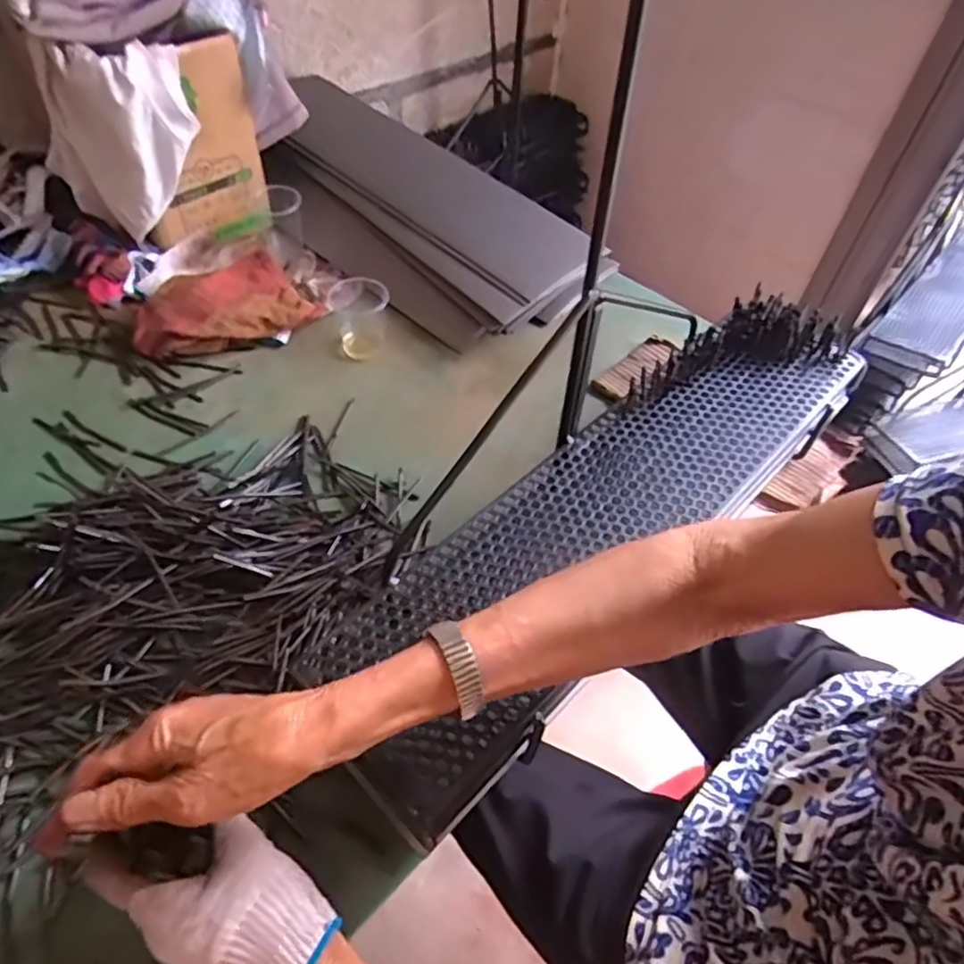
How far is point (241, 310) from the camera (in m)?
0.758
